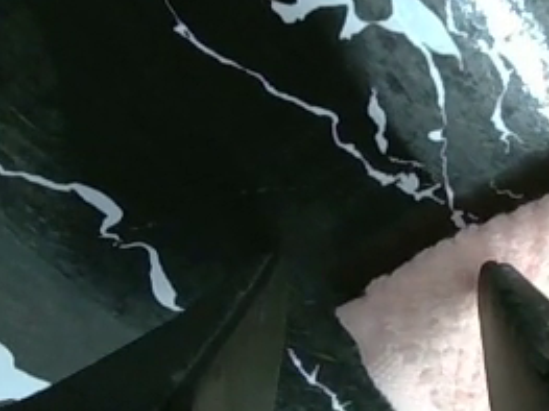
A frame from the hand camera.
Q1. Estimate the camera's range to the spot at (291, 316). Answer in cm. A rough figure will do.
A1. 16 cm.

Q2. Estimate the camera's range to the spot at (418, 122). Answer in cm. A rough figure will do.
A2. 14 cm.

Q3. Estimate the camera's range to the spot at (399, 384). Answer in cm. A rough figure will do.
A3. 17 cm.

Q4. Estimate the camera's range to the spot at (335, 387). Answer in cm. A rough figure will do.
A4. 17 cm.

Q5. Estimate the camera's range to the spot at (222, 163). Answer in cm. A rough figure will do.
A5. 14 cm.

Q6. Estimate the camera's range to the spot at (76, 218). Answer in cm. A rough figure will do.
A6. 15 cm.

